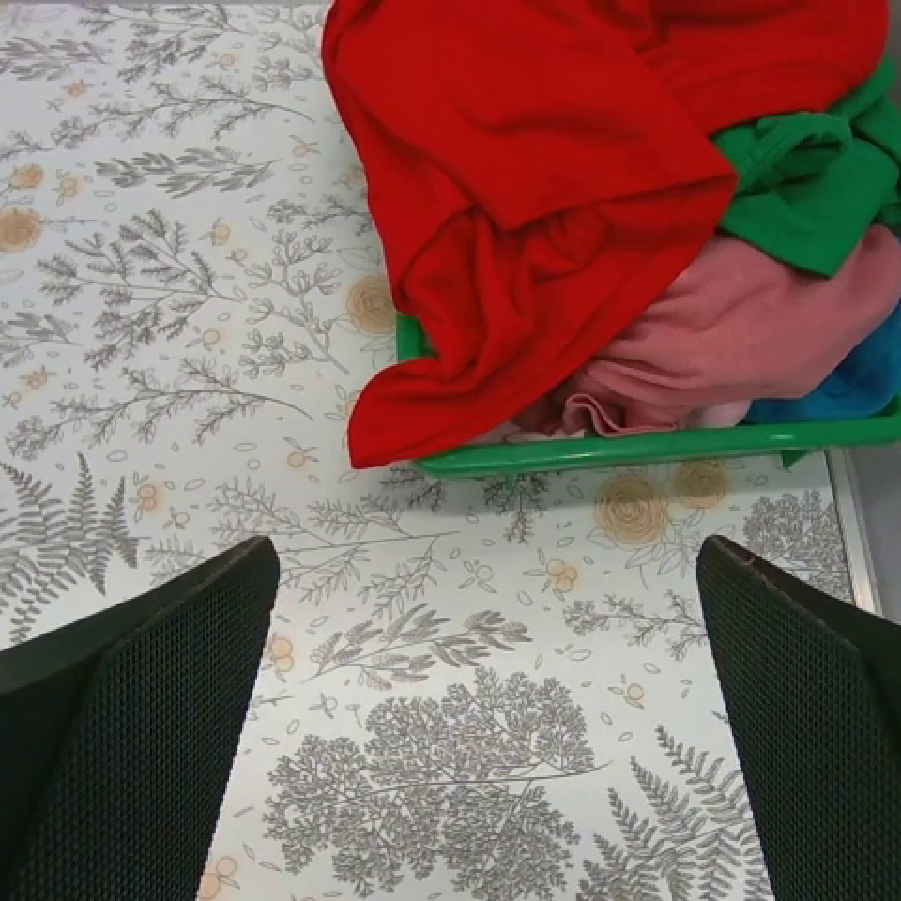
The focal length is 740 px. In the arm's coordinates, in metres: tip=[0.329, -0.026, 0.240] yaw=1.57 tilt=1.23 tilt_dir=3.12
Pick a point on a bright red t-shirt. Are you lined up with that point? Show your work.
Bright red t-shirt: pixel (549, 179)
Going straight down, the gripper lands at: (472, 660)
Offset right in the image ≈ 0.029 m
Offset up in the image ≈ 0.178 m
Image right, in the arm's axes = (cos(yaw), sin(yaw)) = (cos(1.57), sin(1.57)) = (0.001, 1.000)
Image up, in the arm's axes = (-sin(yaw), cos(yaw)) = (-1.000, 0.001)
Move = offset right × image right + offset up × image up = 0.029 × (0.001, 1.000) + 0.178 × (-1.000, 0.001) = (-0.178, 0.029) m
Target = tip + move = (0.329, -0.026) + (-0.178, 0.029) = (0.151, 0.003) m
Distance to move = √((-0.178)² + 0.029²) = 0.180 m
Lined up (within 0.02 m)? 0.180 ≥ 0.02, so no
